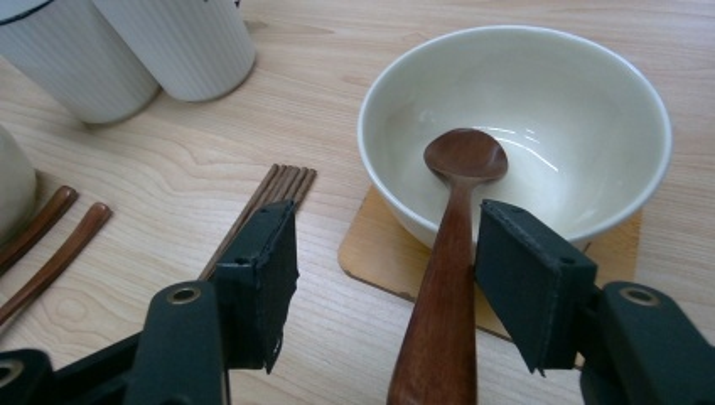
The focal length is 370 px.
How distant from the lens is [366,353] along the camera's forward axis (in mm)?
179

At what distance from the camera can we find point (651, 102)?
14.3cm

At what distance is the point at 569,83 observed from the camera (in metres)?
0.177

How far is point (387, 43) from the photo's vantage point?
11.81 inches

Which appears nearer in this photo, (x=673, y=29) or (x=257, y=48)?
(x=673, y=29)

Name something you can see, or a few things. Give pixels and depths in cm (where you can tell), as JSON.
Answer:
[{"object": "cream bowl", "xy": [592, 76], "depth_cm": 16.7}, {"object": "brown wooden spoon", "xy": [451, 245]}]

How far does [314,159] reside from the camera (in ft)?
0.819

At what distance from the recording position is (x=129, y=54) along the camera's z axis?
284 mm

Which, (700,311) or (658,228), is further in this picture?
(658,228)

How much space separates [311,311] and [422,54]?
0.145m

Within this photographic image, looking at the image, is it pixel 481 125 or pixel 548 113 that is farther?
pixel 481 125

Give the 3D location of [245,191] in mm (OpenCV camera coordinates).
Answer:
(-75, -7, 246)

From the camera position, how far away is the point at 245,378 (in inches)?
7.23

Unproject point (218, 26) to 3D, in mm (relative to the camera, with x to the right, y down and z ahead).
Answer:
(-100, -127, 263)

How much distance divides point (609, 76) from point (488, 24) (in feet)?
0.509

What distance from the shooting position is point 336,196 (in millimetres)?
230

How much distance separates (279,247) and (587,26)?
29.9 centimetres

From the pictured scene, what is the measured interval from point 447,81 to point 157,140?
228 millimetres
